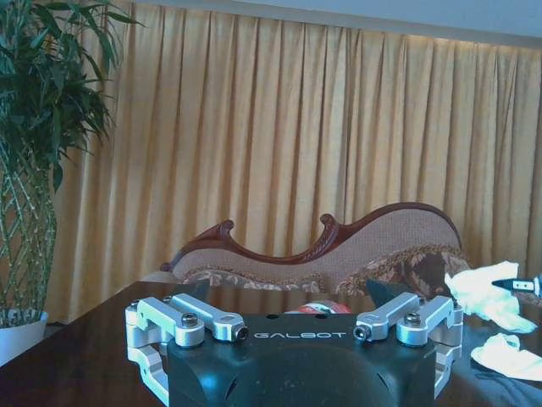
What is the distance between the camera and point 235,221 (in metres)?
2.380

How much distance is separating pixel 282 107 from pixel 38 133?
1.517 meters

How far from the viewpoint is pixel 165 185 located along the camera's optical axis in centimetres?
239.0

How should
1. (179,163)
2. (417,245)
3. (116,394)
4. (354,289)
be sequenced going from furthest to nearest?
(179,163), (417,245), (354,289), (116,394)

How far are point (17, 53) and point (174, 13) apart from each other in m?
1.196

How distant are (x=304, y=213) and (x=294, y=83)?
954 mm

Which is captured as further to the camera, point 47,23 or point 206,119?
point 206,119

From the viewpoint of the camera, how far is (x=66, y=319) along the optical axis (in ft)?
7.570

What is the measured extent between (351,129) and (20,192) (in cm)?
207.6

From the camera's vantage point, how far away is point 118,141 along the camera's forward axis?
235.4 cm

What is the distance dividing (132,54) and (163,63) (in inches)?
8.95

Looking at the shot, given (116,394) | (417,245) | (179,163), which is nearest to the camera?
(116,394)

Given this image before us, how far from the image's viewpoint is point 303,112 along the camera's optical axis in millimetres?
2437

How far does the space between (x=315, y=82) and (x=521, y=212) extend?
6.230ft

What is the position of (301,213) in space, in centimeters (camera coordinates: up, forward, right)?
(-4.0, 242.6, 21.0)

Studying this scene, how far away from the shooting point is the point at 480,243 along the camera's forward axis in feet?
8.276

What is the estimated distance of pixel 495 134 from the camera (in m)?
2.570

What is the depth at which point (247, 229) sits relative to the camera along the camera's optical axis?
7.978 feet

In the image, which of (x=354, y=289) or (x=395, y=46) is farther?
(x=395, y=46)

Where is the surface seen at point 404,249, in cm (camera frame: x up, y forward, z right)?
(-21.4, 169.6, 67.0)

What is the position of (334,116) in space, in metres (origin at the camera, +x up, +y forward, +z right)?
(0.664, 2.427, 0.451)

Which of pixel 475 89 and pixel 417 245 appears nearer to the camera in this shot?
pixel 417 245

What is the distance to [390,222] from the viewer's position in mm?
1906
